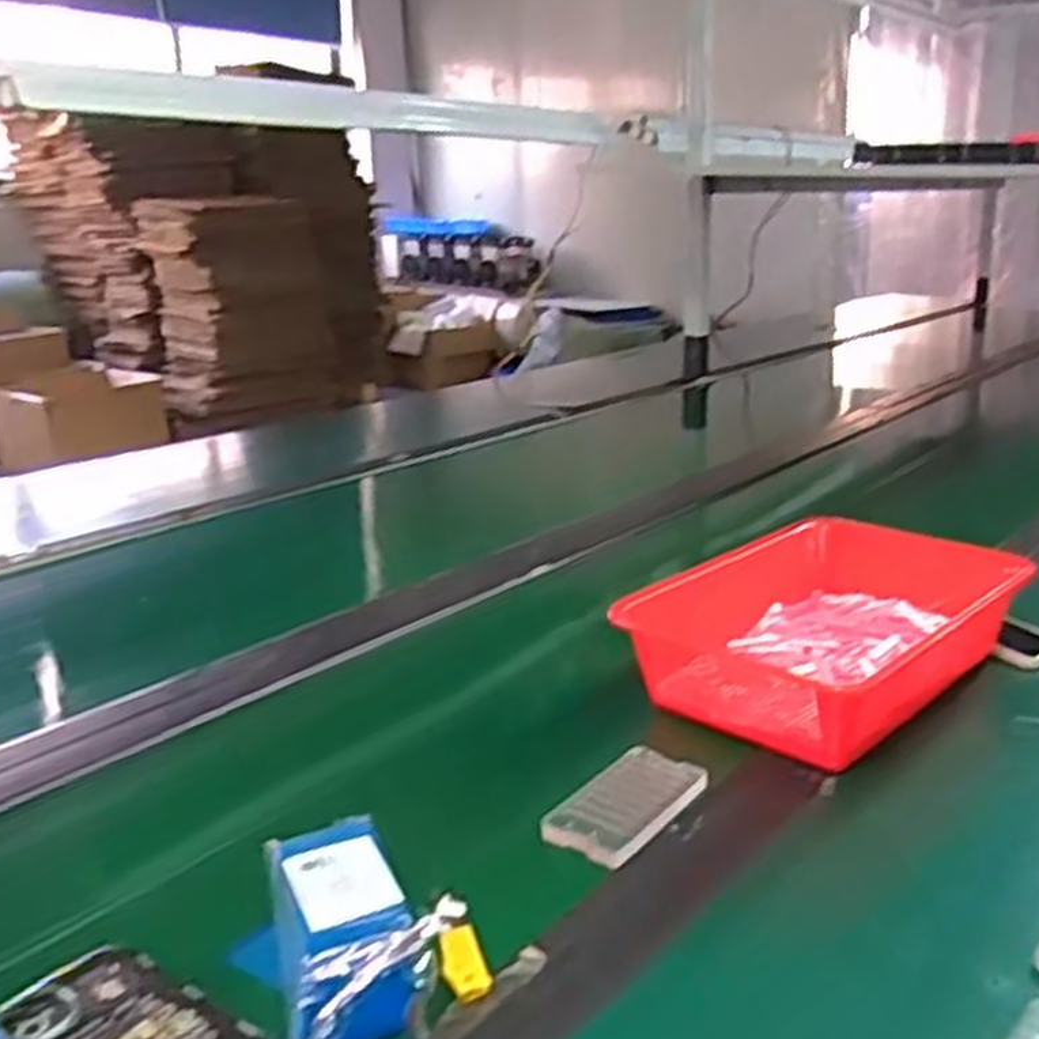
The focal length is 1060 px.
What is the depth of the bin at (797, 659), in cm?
98.5
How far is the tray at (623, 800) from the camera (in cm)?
77.8
